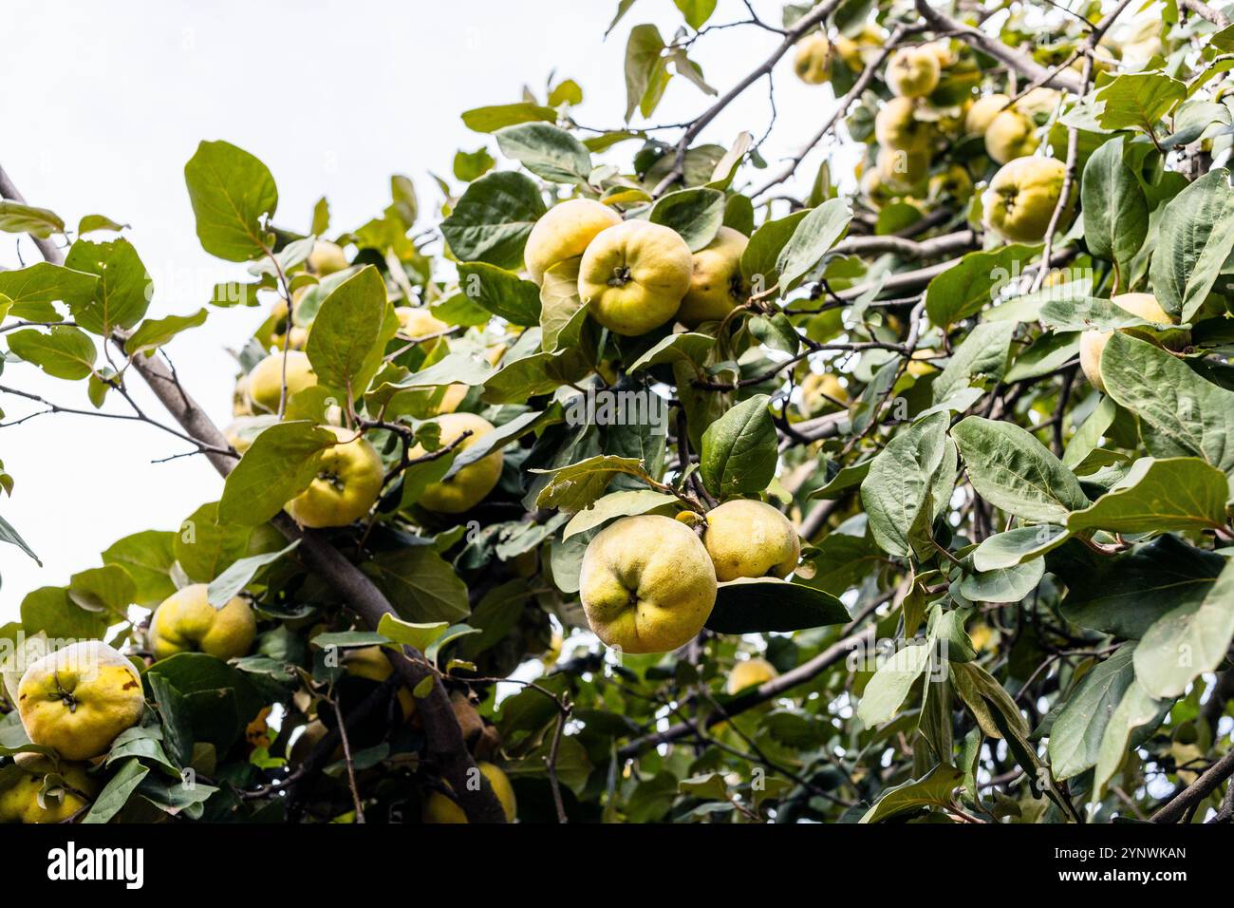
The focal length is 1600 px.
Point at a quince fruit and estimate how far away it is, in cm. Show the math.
Position in the image: (646, 584)
Opposite edges: (643, 514), (649, 652)
Size in pixels = sqrt((649 - 643)**2 + (652 - 514)**2) = 138 px
Physical size ~ 7.9 cm
Distance = focal length * physical size / size in pixels = 1600 * 7.9 / 138 = 91.6 cm
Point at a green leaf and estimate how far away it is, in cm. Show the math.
Position in the image: (1133, 584)
Opposite edges: (1062, 599), (1221, 570)
Size in pixels = sqrt((1221 - 1062)**2 + (599 - 570)**2) = 162 px
Physical size ~ 8.7 cm
Distance = focal length * physical size / size in pixels = 1600 * 8.7 / 162 = 85.9 cm
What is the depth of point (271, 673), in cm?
114.7
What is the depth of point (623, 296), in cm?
104.5
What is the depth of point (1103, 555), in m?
0.879
